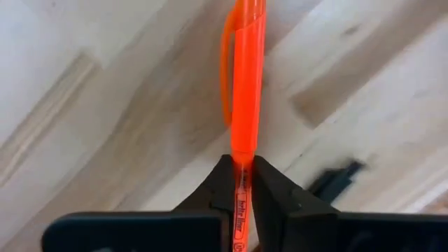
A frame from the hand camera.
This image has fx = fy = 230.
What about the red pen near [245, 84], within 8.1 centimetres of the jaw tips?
Yes.
